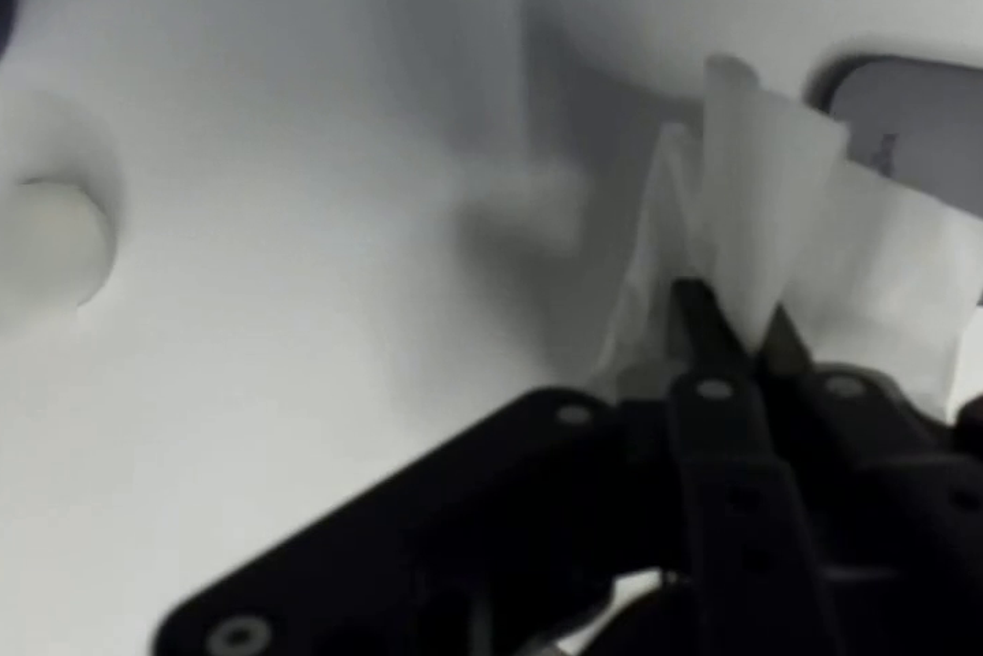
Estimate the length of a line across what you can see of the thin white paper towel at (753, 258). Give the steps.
Physical size ≈ 5.9 cm
Edges: (639, 214), (959, 340)
Size in pixels = √((959 - 639)² + (340 - 214)²) = 344 px
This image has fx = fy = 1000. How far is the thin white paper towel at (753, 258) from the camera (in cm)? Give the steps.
Depth = focal length × physical size / size in pixels = 1000 × 5.9 / 344 = 17.2 cm
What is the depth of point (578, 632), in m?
0.120
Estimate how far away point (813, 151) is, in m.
0.160
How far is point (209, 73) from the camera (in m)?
0.194
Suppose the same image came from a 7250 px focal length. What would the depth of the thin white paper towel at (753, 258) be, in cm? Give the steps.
Depth = focal length × physical size / size in pixels = 7250 × 5.9 / 344 = 124.3 cm
